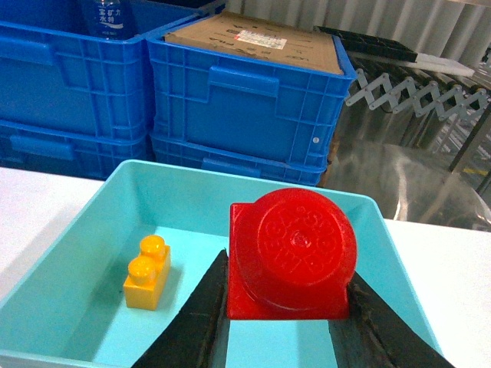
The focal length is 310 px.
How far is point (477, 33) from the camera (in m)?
1.743
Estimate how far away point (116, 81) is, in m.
0.451
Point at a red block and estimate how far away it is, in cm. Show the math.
Location: (294, 241)
Edges: (291, 188), (291, 319)
Span in the image = 319 − 188 = 131 px
Real span ≈ 3.3 cm
Depth = focal length × real span / span in the image = 310 × 3.3 / 131 = 7.8 cm
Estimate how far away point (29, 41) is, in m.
0.419
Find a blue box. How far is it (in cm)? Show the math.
Location: (268, 110)
Edges: (155, 99), (342, 102)
Span in the image = √((342 − 155)² + (102 − 99)²) = 187 px
Real span ≈ 29.3 cm
Depth = focal length × real span / span in the image = 310 × 29.3 / 187 = 48.6 cm
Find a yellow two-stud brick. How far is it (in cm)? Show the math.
Location: (149, 268)
Edges: (136, 308), (158, 236)
Span in the image = √((158 − 136)² + (308 − 236)²) = 75 px
Real span ≈ 7.5 cm
Depth = focal length × real span / span in the image = 310 × 7.5 / 75 = 31.0 cm
